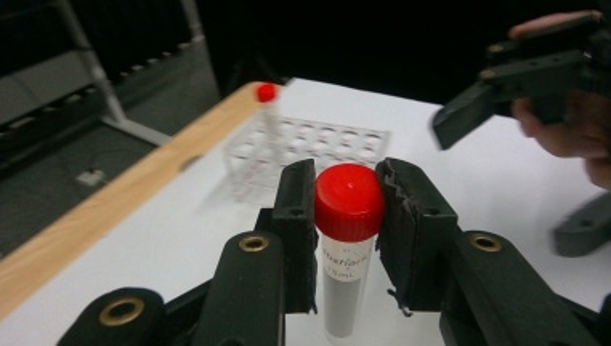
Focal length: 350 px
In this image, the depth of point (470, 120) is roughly 21 cm.
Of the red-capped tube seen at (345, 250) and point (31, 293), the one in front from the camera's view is the red-capped tube seen at (345, 250).
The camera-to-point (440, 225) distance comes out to 7 cm.
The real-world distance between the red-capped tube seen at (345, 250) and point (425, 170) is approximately 35 cm.
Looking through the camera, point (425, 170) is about 41 cm away.
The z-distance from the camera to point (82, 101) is 198 cm.
